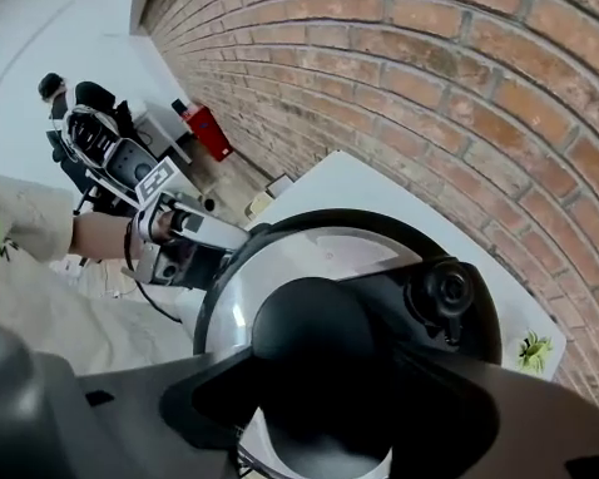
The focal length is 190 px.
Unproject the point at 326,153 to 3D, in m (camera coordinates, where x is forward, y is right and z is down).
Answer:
(0.605, 0.085, -0.287)

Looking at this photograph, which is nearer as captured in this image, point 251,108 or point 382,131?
point 382,131

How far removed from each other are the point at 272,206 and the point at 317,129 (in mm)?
290

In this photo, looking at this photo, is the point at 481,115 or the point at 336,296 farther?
the point at 481,115

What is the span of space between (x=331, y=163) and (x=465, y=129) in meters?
0.317

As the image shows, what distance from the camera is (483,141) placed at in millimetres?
193

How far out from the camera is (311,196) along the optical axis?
0.449m

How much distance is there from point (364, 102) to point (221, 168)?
1.748 meters

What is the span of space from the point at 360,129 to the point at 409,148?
132 millimetres

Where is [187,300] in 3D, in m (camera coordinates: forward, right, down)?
(0.432, -0.282, 0.145)

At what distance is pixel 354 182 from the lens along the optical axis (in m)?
0.436

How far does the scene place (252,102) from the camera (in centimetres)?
73.4

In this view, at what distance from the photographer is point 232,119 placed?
1.126 metres

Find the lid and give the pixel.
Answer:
(300, 251)

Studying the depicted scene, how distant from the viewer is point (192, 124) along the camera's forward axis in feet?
4.656

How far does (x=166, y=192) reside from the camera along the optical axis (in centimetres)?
19.3

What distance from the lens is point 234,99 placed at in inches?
33.39
